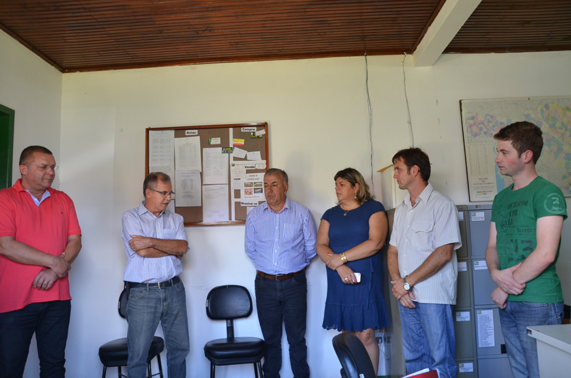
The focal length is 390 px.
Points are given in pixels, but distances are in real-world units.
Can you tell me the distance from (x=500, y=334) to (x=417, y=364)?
0.87 meters

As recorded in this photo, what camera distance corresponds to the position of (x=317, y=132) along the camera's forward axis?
144 inches

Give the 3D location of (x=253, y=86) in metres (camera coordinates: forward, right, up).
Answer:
(3.71, -0.30, 0.97)

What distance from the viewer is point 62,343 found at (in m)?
2.53

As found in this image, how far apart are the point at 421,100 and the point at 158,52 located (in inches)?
97.9

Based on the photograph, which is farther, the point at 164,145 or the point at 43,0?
the point at 164,145

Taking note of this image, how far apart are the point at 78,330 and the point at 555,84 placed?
4955 mm

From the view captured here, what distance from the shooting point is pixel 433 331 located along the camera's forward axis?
92.2 inches

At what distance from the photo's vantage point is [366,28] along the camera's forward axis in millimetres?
3287

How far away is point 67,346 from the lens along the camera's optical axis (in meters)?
3.48

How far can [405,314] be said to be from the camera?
2.53 m

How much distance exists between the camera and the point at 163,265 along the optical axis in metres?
2.75

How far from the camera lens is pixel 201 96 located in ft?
12.2

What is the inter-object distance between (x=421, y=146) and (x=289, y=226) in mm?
1492

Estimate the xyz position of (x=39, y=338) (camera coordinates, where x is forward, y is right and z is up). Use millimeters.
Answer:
(2480, -1559, -950)

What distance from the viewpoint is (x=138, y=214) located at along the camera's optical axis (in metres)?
2.80

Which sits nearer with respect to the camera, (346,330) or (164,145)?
(346,330)

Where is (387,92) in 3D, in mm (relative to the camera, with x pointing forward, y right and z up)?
(3689, 966, 914)

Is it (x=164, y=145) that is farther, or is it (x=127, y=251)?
(x=164, y=145)

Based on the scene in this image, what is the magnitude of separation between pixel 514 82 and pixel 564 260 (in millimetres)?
1684

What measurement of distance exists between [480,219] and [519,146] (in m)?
1.17
